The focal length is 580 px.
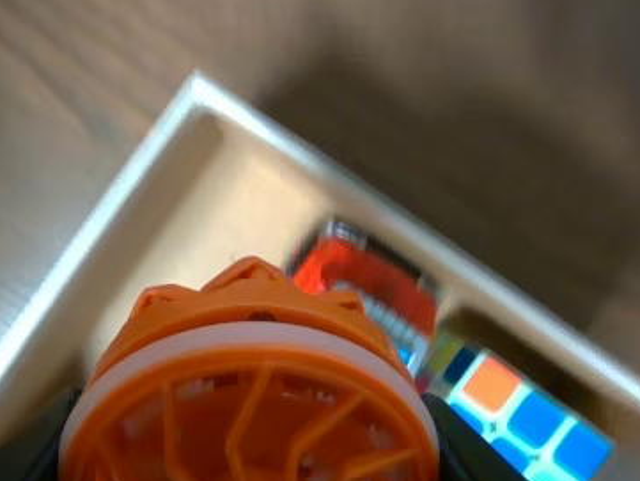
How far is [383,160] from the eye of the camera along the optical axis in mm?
261

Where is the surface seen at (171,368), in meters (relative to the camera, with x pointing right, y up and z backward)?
(-0.018, -0.015, -0.067)

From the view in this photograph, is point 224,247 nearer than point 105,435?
No

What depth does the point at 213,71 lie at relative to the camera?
25.3cm

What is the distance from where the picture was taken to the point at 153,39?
250 mm

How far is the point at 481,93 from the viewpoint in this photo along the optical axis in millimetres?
264

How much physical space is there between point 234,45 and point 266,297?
201 millimetres

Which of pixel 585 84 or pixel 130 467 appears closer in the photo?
pixel 130 467

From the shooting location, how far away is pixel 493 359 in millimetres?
209

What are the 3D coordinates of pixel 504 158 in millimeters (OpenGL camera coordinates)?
(80, 36, -266)

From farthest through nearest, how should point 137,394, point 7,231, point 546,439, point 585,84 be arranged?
point 585,84 → point 7,231 → point 546,439 → point 137,394

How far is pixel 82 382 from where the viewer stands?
9.92 inches

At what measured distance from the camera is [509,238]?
0.27 m

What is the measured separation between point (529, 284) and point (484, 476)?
214mm

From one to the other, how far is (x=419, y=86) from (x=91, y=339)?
0.19 m

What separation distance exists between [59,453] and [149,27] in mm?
222

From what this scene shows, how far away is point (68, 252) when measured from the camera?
25.0 centimetres

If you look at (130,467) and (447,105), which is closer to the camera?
(130,467)

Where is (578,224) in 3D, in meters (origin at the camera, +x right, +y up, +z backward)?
(0.113, 0.007, -0.270)

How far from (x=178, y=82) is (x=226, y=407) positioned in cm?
21.1

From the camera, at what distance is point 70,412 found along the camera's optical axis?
2.85 inches

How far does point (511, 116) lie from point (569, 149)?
30mm

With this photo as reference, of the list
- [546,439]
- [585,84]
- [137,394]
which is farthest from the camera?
[585,84]
